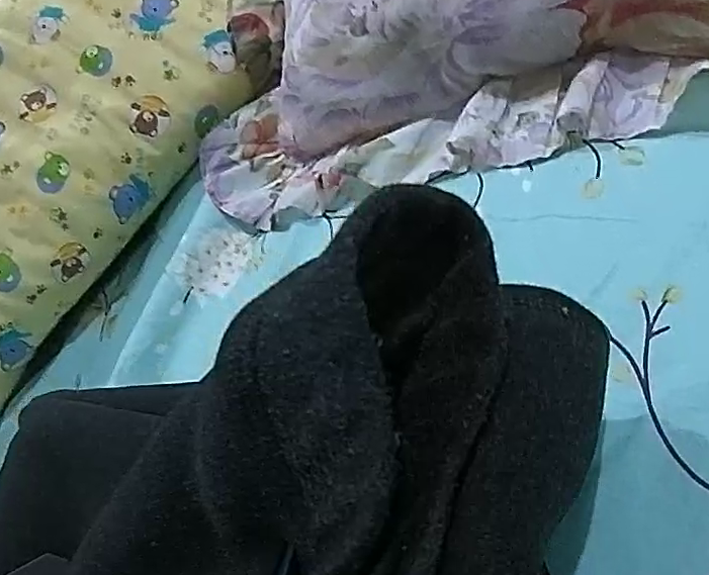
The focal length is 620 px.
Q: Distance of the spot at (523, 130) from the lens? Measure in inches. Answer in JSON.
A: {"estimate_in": 10.2}
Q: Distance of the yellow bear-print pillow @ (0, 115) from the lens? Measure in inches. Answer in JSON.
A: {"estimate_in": 15.3}
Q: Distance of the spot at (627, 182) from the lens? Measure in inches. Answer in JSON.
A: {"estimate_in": 8.2}
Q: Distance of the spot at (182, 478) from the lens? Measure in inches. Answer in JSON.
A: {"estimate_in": 5.3}
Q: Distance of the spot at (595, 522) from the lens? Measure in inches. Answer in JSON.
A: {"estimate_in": 5.7}
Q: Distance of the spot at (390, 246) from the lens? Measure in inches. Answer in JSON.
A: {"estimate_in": 4.4}
